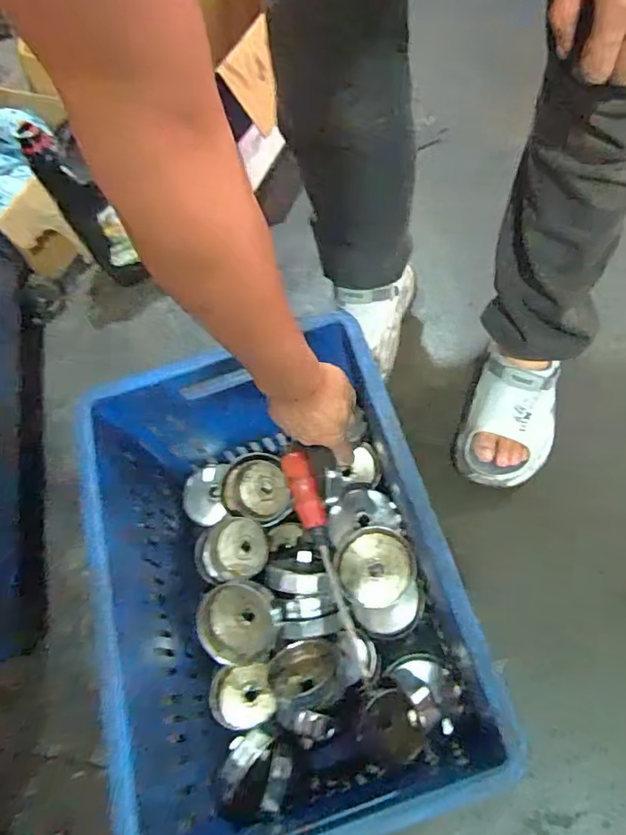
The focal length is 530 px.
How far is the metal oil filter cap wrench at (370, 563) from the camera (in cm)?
64.9
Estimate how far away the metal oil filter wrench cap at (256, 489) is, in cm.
71.9
